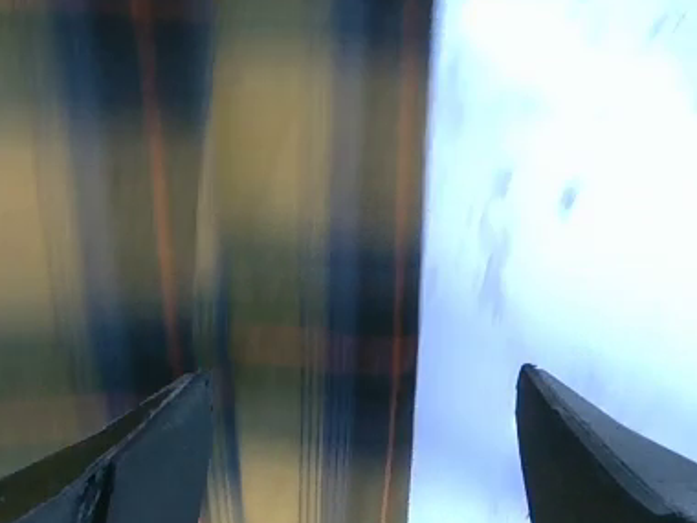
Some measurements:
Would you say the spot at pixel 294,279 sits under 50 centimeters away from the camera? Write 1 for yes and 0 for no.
1
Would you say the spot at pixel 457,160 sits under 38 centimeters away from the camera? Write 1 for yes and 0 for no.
1
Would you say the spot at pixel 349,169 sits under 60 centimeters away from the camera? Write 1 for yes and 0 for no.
1
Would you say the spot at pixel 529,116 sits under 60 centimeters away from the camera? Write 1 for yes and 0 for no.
1
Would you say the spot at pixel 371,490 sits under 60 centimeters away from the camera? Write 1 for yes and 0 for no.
1
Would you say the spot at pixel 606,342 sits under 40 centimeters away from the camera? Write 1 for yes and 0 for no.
1
